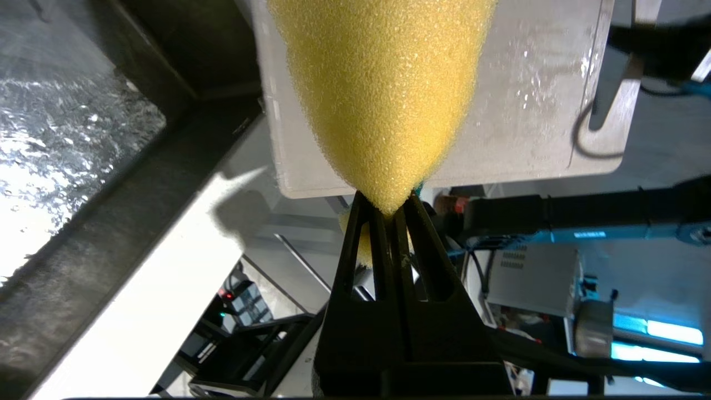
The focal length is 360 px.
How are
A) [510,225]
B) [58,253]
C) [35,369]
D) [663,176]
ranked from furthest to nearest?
[663,176]
[510,225]
[58,253]
[35,369]

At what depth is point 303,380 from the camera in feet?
1.646

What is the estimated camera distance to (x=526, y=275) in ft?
4.269

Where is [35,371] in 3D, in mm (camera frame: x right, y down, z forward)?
(-294, 153, 333)

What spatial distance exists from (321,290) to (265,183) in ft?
3.177

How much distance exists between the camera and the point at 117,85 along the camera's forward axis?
552mm

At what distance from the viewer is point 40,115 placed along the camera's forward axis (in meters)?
0.482

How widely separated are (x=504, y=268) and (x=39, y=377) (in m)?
1.331

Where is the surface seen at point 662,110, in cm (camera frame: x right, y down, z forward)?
(79.0, -24.6, 91.1)

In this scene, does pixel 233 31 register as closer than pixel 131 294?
No

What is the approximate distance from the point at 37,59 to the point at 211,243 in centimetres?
34.8

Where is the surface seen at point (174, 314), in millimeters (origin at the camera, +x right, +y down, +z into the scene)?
(-205, 124, 412)

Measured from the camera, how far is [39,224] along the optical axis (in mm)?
478

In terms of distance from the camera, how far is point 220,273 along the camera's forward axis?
0.457m

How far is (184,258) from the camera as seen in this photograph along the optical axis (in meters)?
0.416

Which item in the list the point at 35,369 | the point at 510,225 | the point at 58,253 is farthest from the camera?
the point at 510,225

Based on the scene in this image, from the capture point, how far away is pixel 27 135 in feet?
1.547

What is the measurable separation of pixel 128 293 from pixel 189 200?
0.116m

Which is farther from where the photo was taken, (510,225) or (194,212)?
(510,225)

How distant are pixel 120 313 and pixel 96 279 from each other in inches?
2.39

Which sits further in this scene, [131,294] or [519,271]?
[519,271]

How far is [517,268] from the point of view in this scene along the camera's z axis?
1330mm

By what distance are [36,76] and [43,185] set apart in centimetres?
14.5
